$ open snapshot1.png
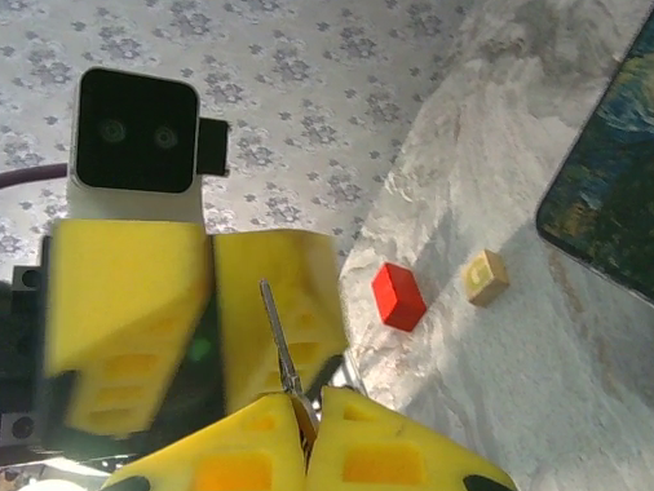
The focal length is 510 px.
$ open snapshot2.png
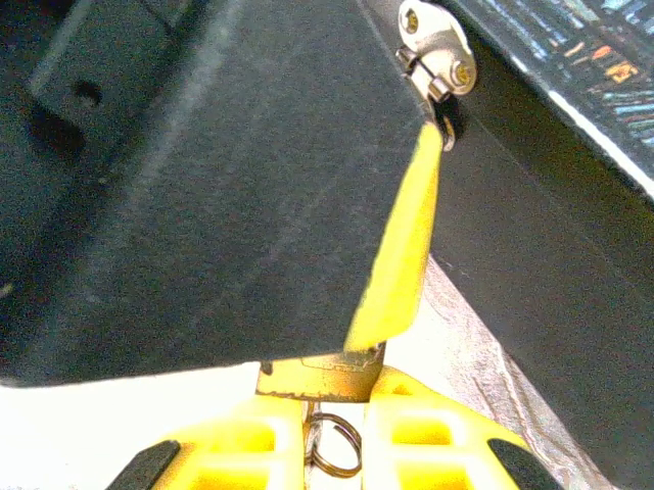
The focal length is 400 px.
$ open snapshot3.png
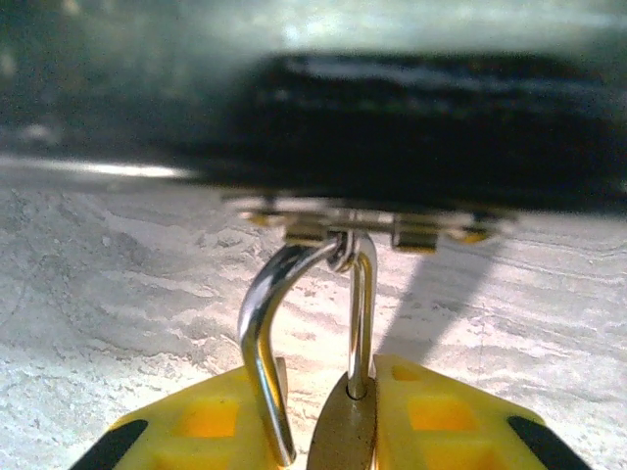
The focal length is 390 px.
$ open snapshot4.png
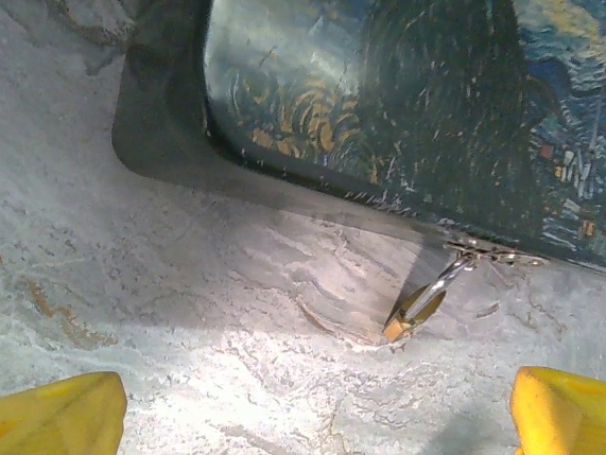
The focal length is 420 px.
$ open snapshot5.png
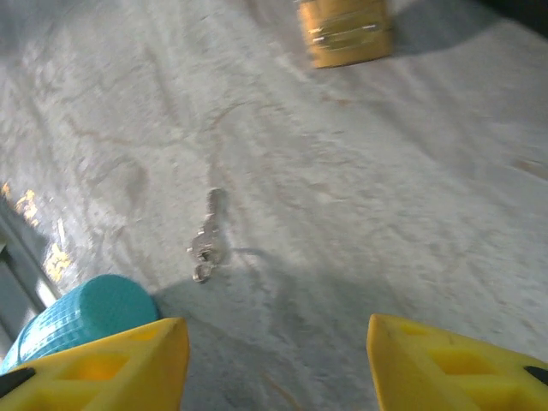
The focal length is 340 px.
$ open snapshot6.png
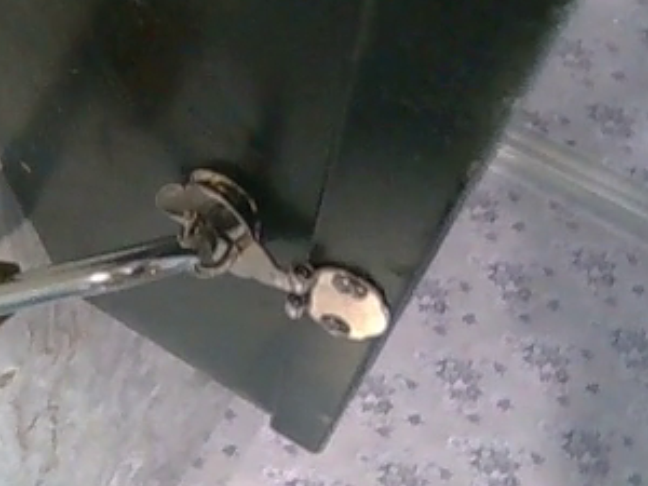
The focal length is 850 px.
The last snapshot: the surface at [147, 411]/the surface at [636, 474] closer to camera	the surface at [147, 411]
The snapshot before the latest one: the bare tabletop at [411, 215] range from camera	5 inches
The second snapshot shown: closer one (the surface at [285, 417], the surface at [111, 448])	the surface at [285, 417]
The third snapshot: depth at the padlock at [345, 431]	3 inches
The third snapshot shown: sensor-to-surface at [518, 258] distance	4 inches
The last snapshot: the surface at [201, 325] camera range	7 inches
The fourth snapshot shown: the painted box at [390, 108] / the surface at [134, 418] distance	5 inches
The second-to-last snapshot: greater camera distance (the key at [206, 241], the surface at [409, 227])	the key at [206, 241]
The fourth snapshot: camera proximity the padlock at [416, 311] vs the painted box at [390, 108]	the painted box
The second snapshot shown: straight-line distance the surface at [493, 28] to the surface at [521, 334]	3 inches
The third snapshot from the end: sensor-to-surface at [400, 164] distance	4 inches
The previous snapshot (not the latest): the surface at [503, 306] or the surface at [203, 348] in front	the surface at [503, 306]
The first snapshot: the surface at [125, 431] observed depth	5 inches
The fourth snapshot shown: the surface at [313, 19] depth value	3 inches
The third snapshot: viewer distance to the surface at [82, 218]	4 inches
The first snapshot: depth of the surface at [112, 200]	7 inches
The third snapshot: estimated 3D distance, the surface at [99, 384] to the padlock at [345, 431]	3 inches
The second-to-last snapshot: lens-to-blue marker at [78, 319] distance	5 inches
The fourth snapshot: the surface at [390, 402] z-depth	9 inches
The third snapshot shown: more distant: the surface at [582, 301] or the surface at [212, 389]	the surface at [582, 301]
